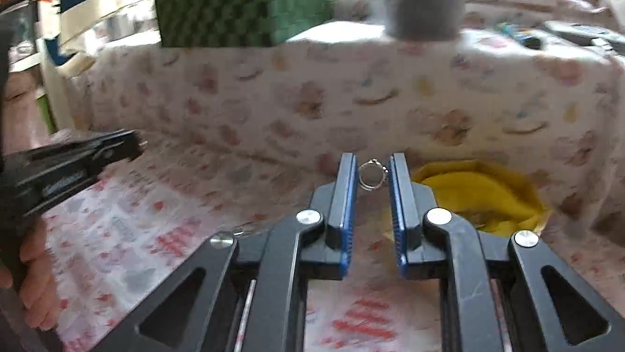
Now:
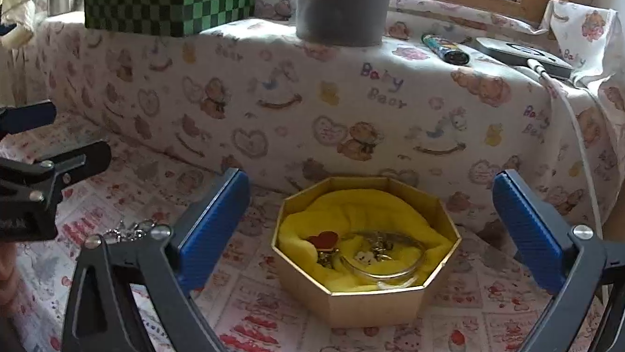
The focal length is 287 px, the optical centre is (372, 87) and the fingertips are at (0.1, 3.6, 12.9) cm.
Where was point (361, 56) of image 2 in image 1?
[451, 49]
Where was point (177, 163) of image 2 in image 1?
[270, 165]
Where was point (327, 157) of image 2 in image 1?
[423, 145]
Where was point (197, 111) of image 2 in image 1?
[290, 115]
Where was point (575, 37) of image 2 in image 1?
out of view
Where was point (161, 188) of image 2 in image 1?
[258, 190]
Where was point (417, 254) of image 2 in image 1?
[511, 227]
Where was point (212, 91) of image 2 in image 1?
[306, 94]
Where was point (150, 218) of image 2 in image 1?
[250, 219]
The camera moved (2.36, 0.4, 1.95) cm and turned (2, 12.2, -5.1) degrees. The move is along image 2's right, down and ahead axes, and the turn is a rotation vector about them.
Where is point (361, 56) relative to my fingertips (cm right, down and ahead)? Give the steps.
Match in image 1: (451, 49)
Lens distortion: too large to triangulate
Depth ~ 20.2 cm
Right of the camera = (x - centre x) * depth / focal length = (361 - 372) * 20.2 / 287 = -0.8 cm
Down from the camera = (y - centre y) * depth / focal length = (56 - 87) * 20.2 / 287 = -2.2 cm
From the fingertips = (right, down, depth) - fingertips = (-0.8, -2.2, 20.2) - (0.1, 3.6, 12.9) = (-0.9, -5.8, 7.3) cm
Between the fingers? no
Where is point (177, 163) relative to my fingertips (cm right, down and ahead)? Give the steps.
Match in image 1: (270, 165)
Lens distortion: too large to triangulate
Depth ~ 24.0 cm
Right of the camera ~ -20.3 cm
Down from the camera ~ 7.9 cm
From the fingertips = (right, down, depth) - fingertips = (-20.3, 7.9, 24.0) - (0.1, 3.6, 12.9) = (-20.4, 4.3, 11.1) cm
Between the fingers? no
